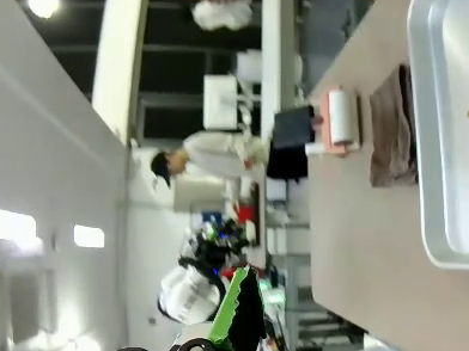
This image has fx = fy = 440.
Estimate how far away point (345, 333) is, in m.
2.438
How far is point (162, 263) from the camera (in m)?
5.916
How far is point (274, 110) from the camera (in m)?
2.084
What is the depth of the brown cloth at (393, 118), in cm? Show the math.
Actual size ≈ 17.4 cm
Opposite edges: (393, 72), (393, 185)
Size in pixels = 185 − 72 = 113 px
Distance = focal length × actual size ÷ size in pixels = 440 × 17.4 ÷ 113 = 67.8 cm
